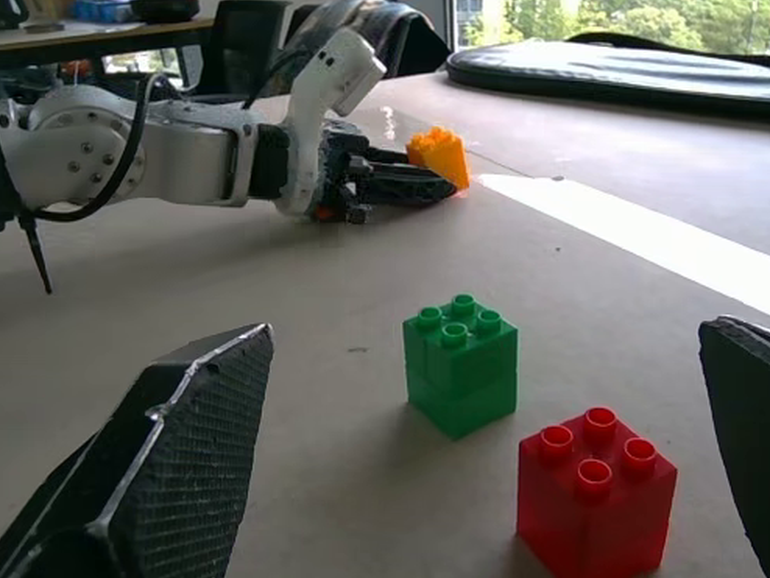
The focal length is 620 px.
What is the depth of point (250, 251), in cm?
37.9
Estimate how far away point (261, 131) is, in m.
0.37
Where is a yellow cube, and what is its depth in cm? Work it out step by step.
Position in the image: (440, 156)
Edge pixels: (414, 135), (470, 172)
Size in pixels = √((470 - 414)² + (172 - 135)²) = 67 px
Physical size ≈ 4.8 cm
Depth = focal length · physical size / size in pixels = 620 · 4.8 / 67 = 44.4 cm
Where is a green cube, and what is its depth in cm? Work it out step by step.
Position in the image: (460, 363)
Edge pixels: (458, 295), (467, 434)
Size in pixels = √((467 - 458)² + (434 - 295)²) = 139 px
Physical size ≈ 5.3 cm
Depth = focal length · physical size / size in pixels = 620 · 5.3 / 139 = 23.6 cm
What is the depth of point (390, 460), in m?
0.22
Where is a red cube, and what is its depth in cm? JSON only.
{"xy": [596, 500], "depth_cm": 15.8}
